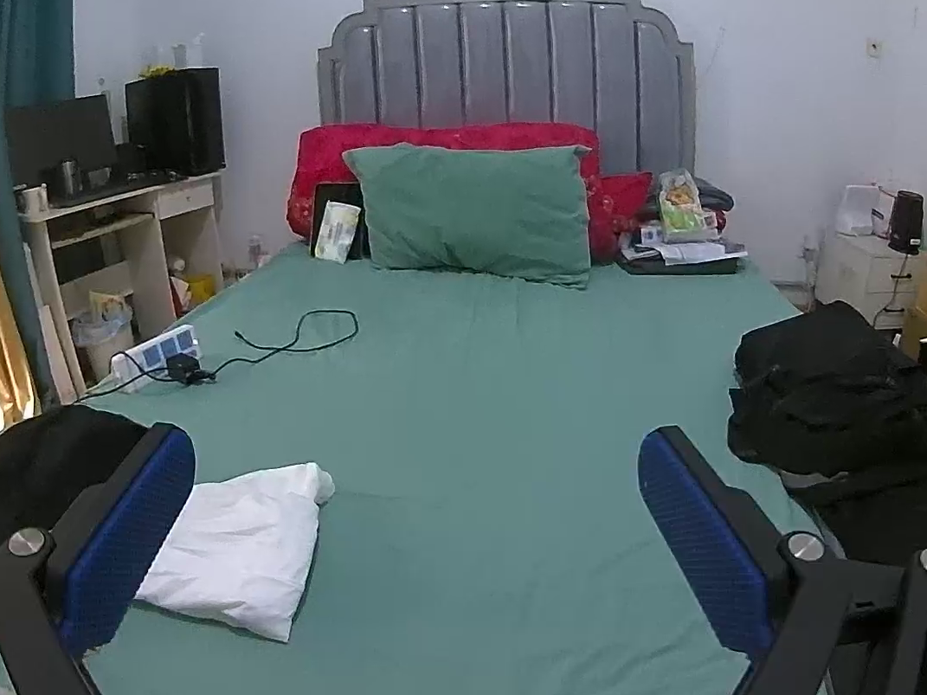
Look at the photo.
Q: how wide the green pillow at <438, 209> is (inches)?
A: 12.6 in
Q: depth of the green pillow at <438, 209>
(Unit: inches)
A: 55.3 in
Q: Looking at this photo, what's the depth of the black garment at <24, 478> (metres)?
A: 0.487 m
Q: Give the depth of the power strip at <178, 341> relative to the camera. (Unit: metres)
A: 0.952 m
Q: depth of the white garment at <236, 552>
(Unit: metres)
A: 0.467 m
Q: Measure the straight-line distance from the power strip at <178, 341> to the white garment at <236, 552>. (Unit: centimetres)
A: 58.2 cm
